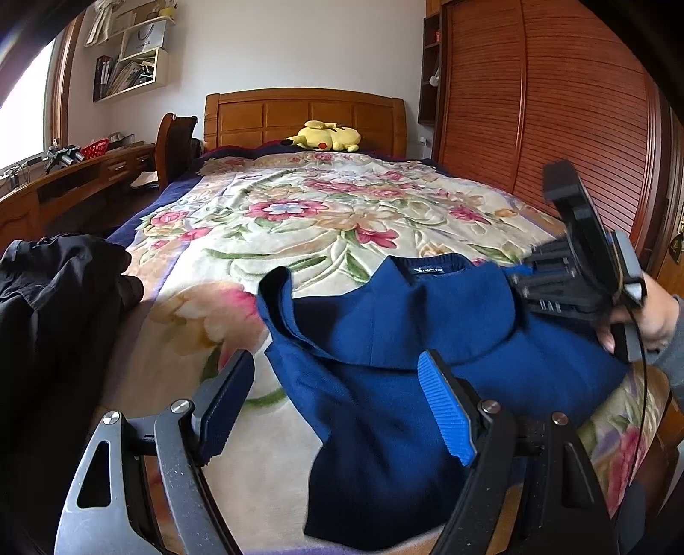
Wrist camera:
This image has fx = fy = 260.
i need the depth for the flowered bedspread at pixel (299,222)
A: 1.023 meters
B: 0.533 meters
C: 0.278 meters
B
So how far away from us is the point at (274,112) in this picture?
A: 0.852 meters
B: 2.331 meters
C: 1.409 meters
C
Please tell me the depth of the point at (414,113) as seen from the camera.
A: 1.662 meters
B: 3.155 meters
A
Under 0.5 meters from the camera, the point at (144,178)?
A: No
B: Yes
A
Checking: how far is the point at (460,436) from my camera right now?
A: 0.115 meters
B: 0.064 meters
B
From where this photo was taken, how far away is the point at (275,150)?
A: 0.467 meters
B: 0.661 meters
C: 1.325 meters
D: 0.936 meters
C
